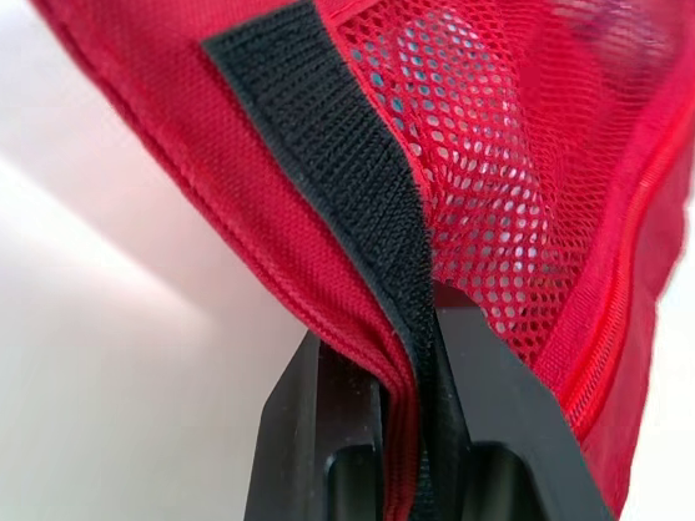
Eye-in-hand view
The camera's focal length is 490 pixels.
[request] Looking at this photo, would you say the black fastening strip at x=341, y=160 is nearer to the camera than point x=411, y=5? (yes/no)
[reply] yes
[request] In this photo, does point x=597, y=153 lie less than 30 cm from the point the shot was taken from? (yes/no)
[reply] yes
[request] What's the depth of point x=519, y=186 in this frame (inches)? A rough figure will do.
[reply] 5 in
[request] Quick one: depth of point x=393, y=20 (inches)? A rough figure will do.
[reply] 4 in
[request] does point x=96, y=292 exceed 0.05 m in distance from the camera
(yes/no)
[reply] yes
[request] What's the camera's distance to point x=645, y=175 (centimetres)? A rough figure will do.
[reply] 15 cm
